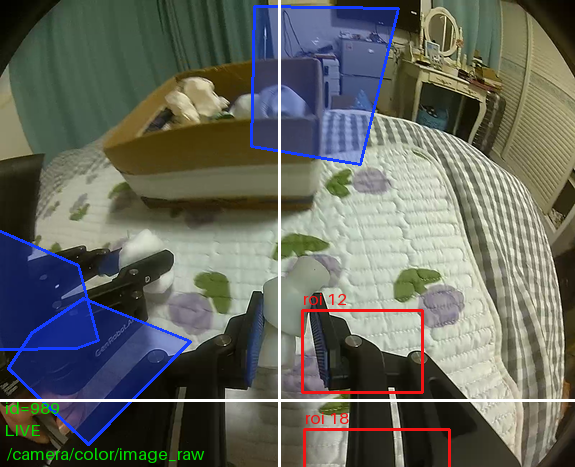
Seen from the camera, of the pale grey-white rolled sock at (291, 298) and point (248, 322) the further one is the pale grey-white rolled sock at (291, 298).
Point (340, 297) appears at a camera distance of 17 centimetres.
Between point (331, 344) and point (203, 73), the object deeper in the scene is point (203, 73).
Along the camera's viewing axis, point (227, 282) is 19 centimetres out.
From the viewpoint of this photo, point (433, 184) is 21 centimetres away.
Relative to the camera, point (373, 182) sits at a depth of 23 centimetres.
